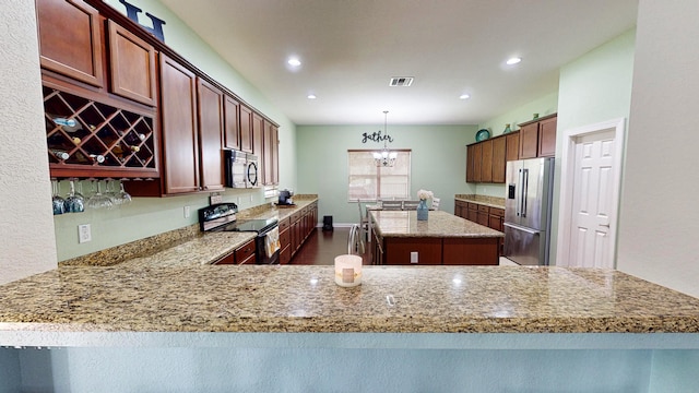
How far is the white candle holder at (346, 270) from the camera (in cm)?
84.9
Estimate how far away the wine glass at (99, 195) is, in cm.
165.8
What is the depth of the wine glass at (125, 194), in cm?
181.5
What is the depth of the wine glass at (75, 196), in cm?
152.0
